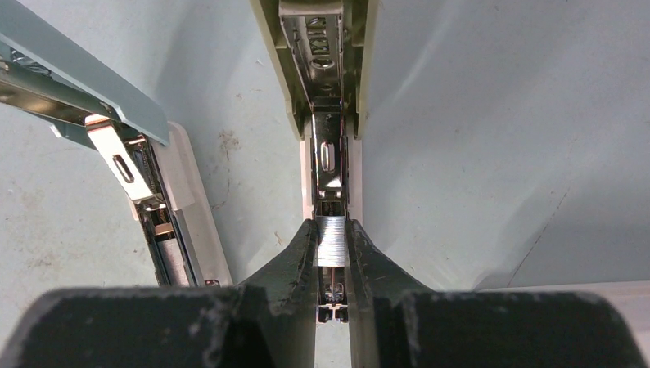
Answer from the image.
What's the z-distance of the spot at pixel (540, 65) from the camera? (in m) 0.168 meters.
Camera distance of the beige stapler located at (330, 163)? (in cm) Somewhere near 13.9 centimeters.
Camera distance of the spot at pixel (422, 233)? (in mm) Approximately 183 millimeters.
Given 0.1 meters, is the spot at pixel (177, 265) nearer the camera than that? no
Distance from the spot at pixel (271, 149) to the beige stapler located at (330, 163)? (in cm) Somewhere around 5.1 centimeters.
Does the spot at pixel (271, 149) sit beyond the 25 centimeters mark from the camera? no
